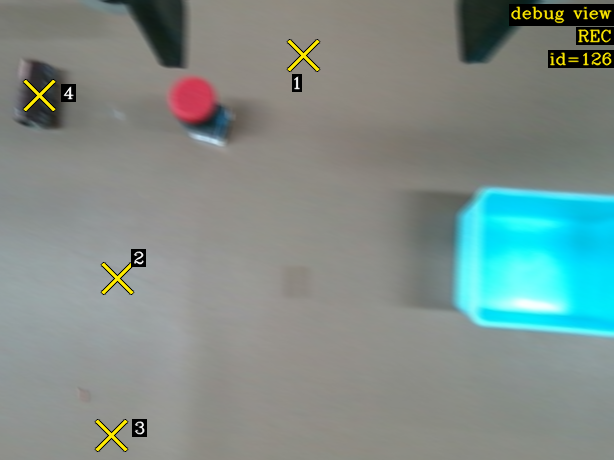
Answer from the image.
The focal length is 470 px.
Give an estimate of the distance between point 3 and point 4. I get 13.4 in.
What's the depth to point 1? It's 18.7 in away.
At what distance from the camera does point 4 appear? Roughly 17.8 in from the viewpoint.
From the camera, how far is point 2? The depth is 17.8 in.
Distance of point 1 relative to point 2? It comes to 11.5 in.
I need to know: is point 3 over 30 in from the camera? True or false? false
